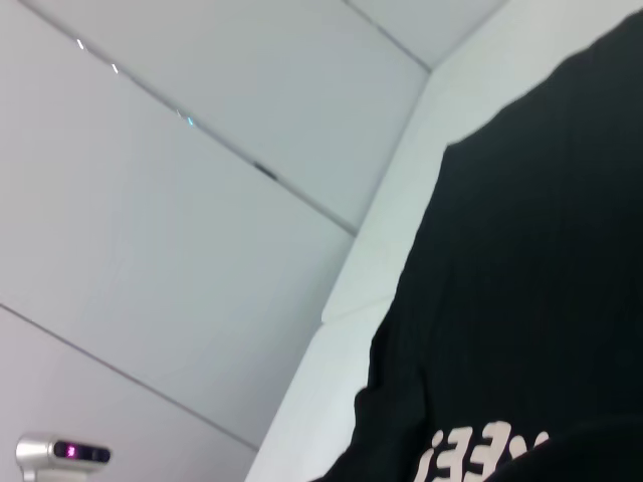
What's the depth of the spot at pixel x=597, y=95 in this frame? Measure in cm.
61.0
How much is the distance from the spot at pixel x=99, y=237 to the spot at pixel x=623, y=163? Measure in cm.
72.5
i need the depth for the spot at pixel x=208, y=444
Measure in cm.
96.9
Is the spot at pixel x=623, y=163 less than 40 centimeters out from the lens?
No.
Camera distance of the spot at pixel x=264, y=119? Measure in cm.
106.1
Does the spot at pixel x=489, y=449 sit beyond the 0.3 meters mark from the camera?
Yes.
